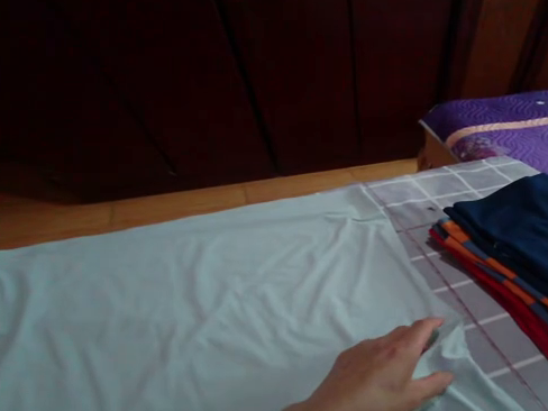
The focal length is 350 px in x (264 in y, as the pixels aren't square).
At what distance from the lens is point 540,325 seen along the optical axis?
258 mm

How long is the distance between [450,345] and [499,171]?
1.267ft

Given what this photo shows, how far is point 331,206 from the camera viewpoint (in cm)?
49.3

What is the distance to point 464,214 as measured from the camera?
1.187ft

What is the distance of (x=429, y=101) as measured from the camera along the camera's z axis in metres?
1.44

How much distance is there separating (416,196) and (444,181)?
0.07 metres

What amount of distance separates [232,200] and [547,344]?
1.52 meters

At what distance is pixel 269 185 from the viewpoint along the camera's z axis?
1.74 meters

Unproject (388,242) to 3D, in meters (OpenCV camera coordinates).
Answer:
(0.131, 0.057, 0.412)

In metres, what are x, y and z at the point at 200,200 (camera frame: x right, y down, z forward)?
(-0.288, -0.022, 1.763)

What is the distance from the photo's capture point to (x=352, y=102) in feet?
4.79

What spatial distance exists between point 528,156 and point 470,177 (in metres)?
0.45

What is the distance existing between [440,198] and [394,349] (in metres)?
0.32

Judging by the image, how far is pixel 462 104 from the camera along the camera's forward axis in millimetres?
1039

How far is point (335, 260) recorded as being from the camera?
1.355ft

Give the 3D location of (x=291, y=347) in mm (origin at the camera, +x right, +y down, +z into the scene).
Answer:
(12, 177, 336)

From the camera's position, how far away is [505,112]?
3.146 feet
